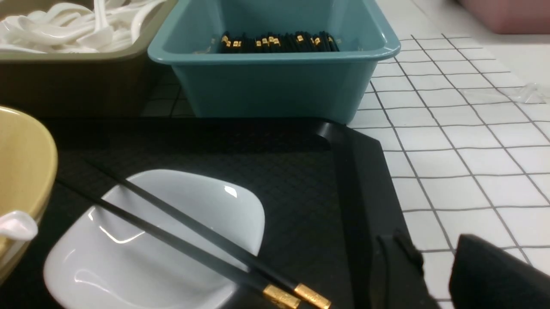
Is the spot at x=64, y=156 further back in the scene than the spot at x=44, y=174? (yes/no) yes
closer one? the spot at x=501, y=66 / the dish at x=194, y=197 the dish at x=194, y=197
Tell me how far it is between the spot at x=501, y=66 and the dish at x=194, y=197. I need it in centimetres. No need to be exact. 48 cm
